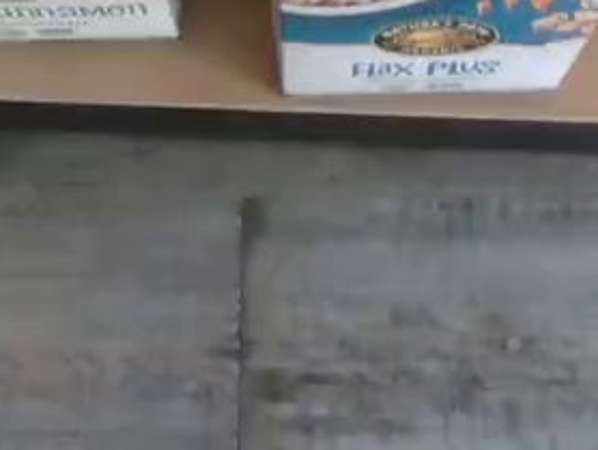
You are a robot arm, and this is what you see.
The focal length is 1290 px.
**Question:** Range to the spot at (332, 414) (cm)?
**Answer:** It's about 64.6 centimeters away.

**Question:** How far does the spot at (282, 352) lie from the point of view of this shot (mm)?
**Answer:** Its depth is about 651 millimeters.

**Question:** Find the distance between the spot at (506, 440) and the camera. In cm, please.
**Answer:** Approximately 64.3 centimeters.

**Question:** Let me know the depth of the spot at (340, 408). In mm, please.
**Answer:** 646 millimeters.

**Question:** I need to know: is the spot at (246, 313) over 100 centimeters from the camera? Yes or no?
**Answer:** No.

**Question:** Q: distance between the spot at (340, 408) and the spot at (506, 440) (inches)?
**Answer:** Close to 3.3 inches.

